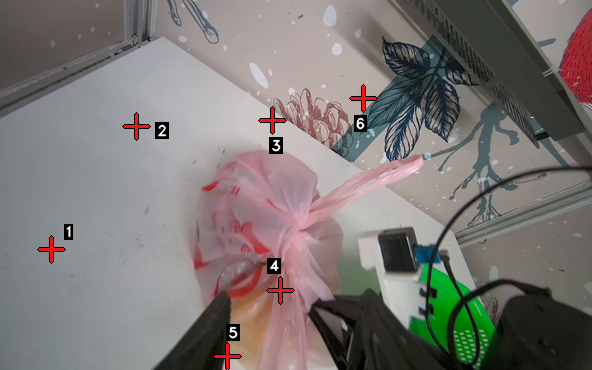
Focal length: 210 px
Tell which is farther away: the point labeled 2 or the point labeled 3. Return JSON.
{"estimate": "point labeled 3"}
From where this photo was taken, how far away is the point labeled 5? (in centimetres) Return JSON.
{"estimate_cm": 24.9}
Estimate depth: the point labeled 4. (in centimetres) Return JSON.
{"estimate_cm": 23.2}
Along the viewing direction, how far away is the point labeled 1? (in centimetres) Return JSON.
{"estimate_cm": 21.7}
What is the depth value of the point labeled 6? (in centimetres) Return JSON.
{"estimate_cm": 54.6}
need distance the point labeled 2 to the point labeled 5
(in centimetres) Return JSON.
{"estimate_cm": 34.1}
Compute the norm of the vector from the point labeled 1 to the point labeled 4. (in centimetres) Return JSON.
{"estimate_cm": 24.3}
